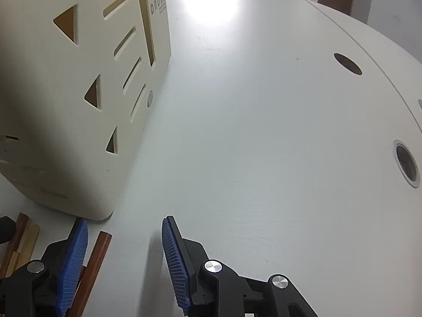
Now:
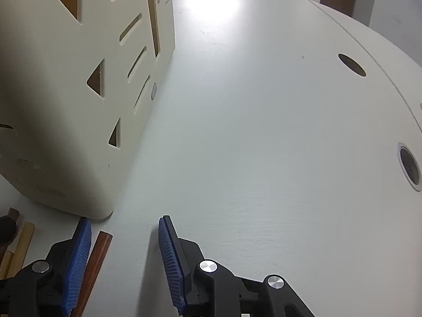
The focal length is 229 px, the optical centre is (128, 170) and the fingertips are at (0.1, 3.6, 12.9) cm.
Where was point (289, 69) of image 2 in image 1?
[284, 72]
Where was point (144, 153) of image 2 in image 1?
[143, 158]
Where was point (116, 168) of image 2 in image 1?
[115, 173]
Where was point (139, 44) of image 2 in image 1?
[133, 56]
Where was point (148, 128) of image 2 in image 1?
[146, 133]
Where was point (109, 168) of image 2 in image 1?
[108, 173]
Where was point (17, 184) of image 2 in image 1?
[22, 188]
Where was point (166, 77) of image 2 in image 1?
[163, 83]
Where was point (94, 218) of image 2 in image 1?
[94, 218]
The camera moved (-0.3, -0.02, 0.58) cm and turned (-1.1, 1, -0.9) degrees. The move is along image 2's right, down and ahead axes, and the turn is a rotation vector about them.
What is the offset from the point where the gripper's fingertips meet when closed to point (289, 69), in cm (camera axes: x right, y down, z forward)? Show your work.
Same point in image 1: (284, 72)
Lens distortion: too large to triangulate
Estimated depth ≈ 18.4 cm
Right of the camera ≈ 17.5 cm
Down from the camera ≈ -11.0 cm
From the fingertips = (right, down, depth) - fingertips = (17.5, -11.0, 18.4) - (0.1, 3.6, 12.9) = (17.4, -14.6, 5.5) cm
Between the fingers? no
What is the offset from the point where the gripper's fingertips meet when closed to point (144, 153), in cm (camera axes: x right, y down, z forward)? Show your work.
Same point in image 1: (143, 158)
Lens distortion: small
Corrected for the turn = (143, 158) rotated by (1.1, -1, 0.9) degrees = (139, 154)
Disparity in x = 139 - 144 = -5 px, too small to triangulate
Estimated depth ≈ 15.1 cm
Right of the camera = (x - centre x) · depth / focal length = (144 - 128) · 15.1 / 229 = 1.1 cm
Down from the camera = (y - centre y) · depth / focal length = (153 - 170) · 15.1 / 229 = -1.1 cm
From the fingertips = (right, down, depth) - fingertips = (1.1, -1.1, 15.1) - (0.1, 3.6, 12.9) = (1.0, -4.7, 2.2) cm
Between the fingers? no
